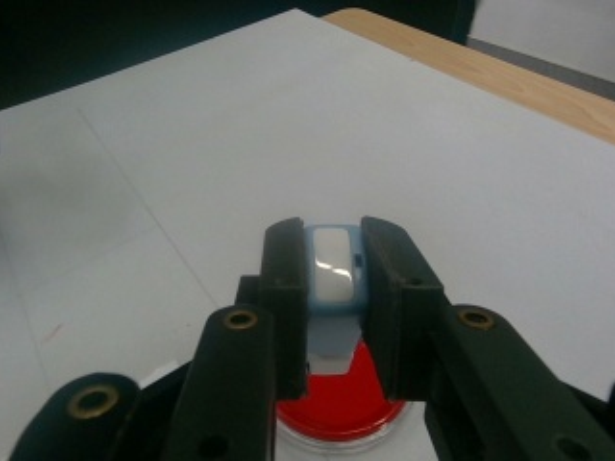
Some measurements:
Question: Camera-to-red dish at [331, 408] range? Tell me briefly.
Answer: Close to 180mm.

Question: How far does pixel [389, 314] lie from the point of view of this shot? Tell me briefly.
Answer: Around 76mm.

Question: Tell me how far into the scene pixel [381, 206] sits, measured from the camera. Tell me briefly.
Answer: Roughly 279mm.

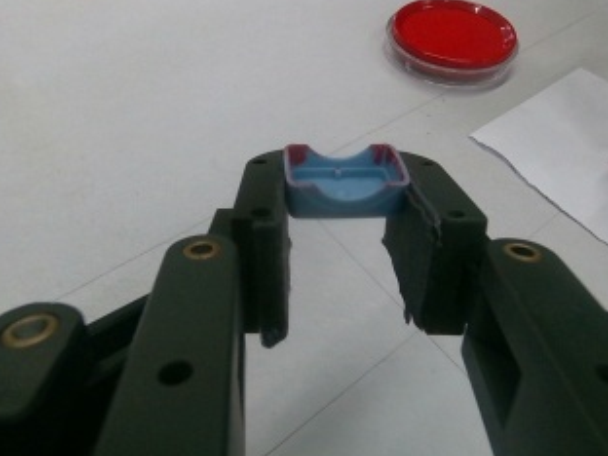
Question: Camera-to-blue plastic cap at [347, 184] range? Tell me briefly.
Answer: Close to 83mm.

Question: How far does pixel [529, 225] lie from the point of view of this shot? Tell me briefly.
Answer: Around 189mm.

Question: Tell me how far into the scene pixel [98, 73] sits, measured from the camera. Tell me briefly.
Answer: Roughly 249mm.

